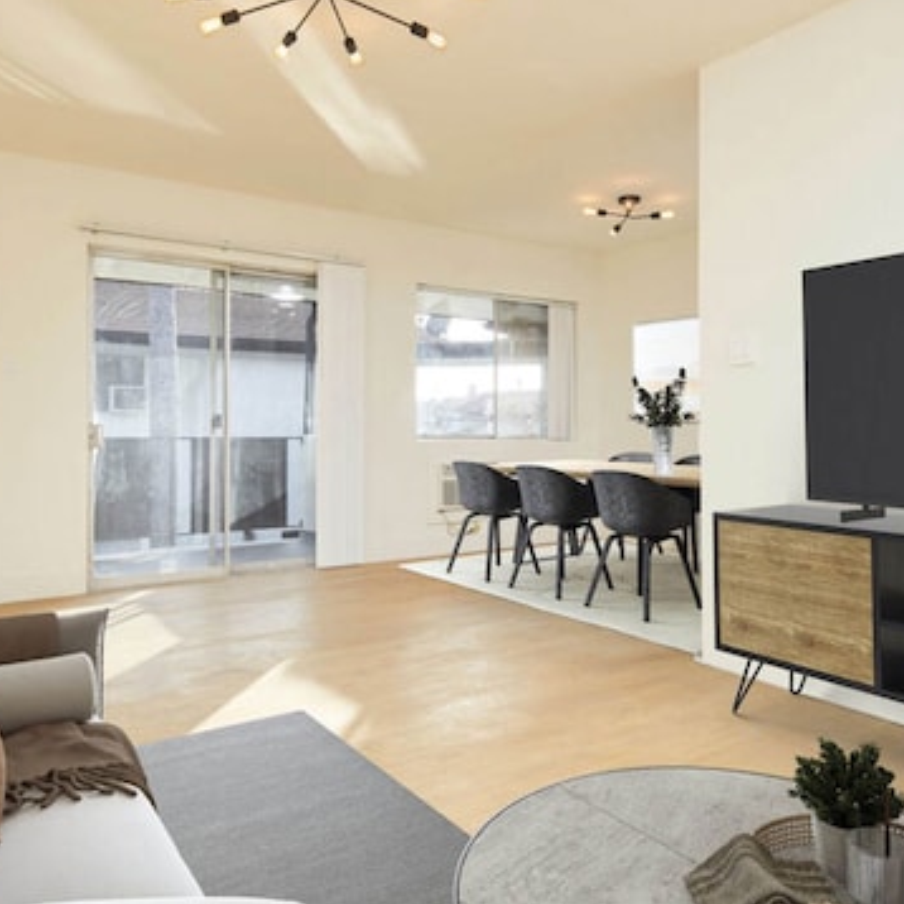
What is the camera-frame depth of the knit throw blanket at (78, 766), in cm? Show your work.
Opposite edges: (5, 797), (152, 789)
Real size across the line of sight: about 26.2 cm
Size in pixels = sqrt((152 - 5)^2 + (797 - 789)^2) = 147 px
Focal length: about 800 px
Distance from the camera = focal length * real size / size in pixels = 800 * 26.2 / 147 = 142.6 cm
